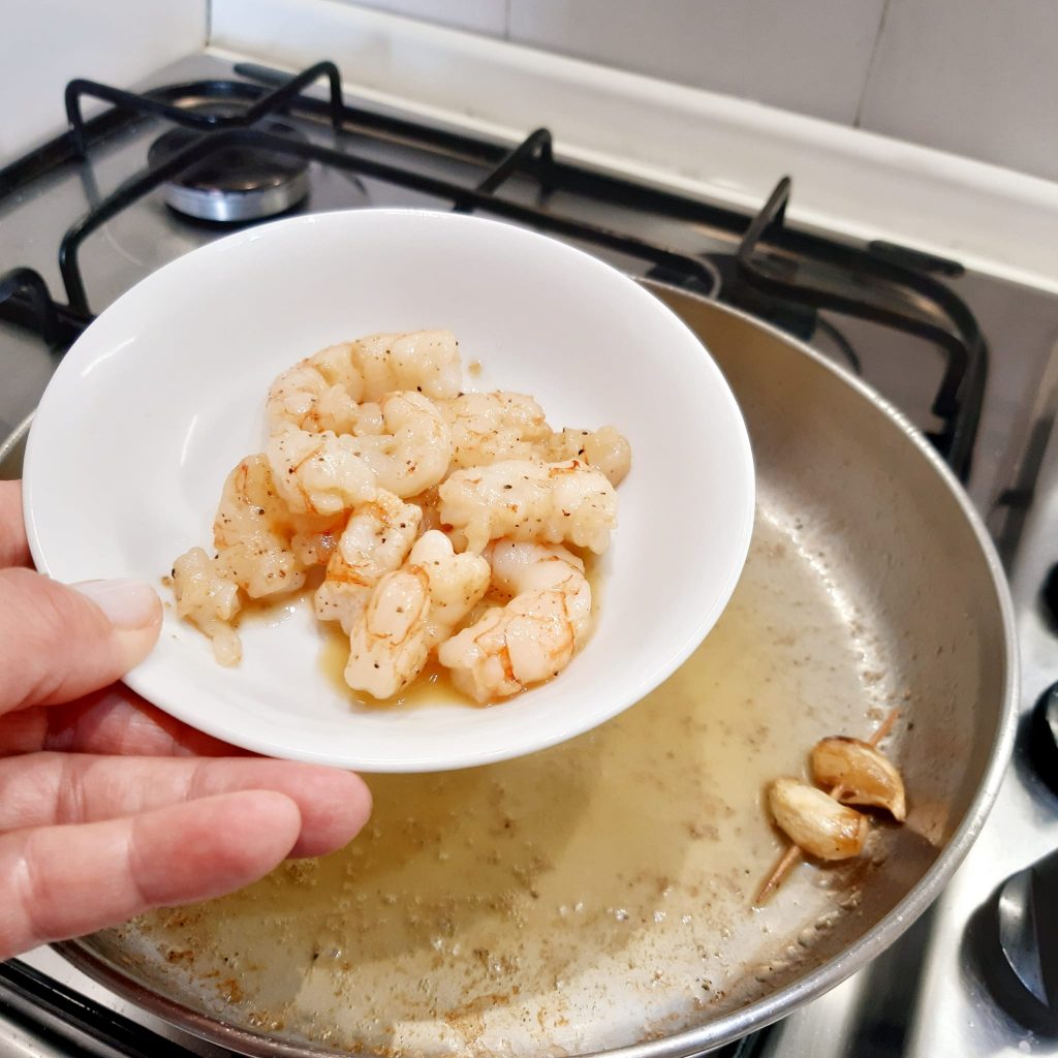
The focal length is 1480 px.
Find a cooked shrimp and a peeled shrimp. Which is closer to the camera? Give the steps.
Cooked shrimp: pixel (363, 378), depth ≈ 32.5 cm
Peeled shrimp: pixel (238, 559), depth ≈ 29.2 cm
Compare the depths: 29.2 < 32.5
Closer: peeled shrimp
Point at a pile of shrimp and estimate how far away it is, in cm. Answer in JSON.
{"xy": [413, 522], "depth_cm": 28.9}
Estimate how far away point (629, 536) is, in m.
0.310
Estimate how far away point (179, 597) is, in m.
0.287
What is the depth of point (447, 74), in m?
0.470
